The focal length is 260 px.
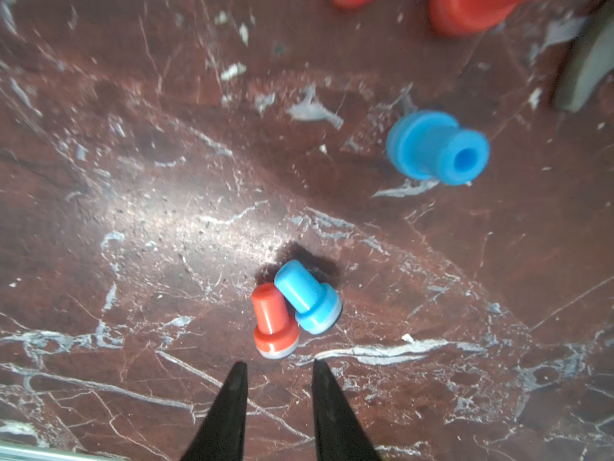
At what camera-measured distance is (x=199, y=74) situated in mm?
107

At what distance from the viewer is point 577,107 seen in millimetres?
121

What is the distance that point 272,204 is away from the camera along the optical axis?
0.14m

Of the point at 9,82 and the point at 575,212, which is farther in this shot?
the point at 575,212

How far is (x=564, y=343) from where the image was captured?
0.20 m

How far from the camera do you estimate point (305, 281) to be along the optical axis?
0.14 meters

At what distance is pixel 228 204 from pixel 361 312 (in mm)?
104

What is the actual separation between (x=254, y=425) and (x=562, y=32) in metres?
0.28

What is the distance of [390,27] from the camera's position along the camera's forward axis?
0.11 meters

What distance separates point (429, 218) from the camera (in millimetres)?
147

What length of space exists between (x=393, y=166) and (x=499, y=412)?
217mm

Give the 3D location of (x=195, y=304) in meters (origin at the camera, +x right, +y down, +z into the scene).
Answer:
(-0.071, 0.044, 0.157)

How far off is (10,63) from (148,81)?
5.9 centimetres

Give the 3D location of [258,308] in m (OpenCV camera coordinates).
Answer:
(-0.028, 0.040, 0.143)

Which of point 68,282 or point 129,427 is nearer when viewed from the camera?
point 68,282

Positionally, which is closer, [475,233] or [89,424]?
[475,233]

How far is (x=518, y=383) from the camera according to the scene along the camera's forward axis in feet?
0.69

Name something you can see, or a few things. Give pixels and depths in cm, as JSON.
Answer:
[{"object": "blue upright stamp", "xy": [434, 147], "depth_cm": 10.0}]
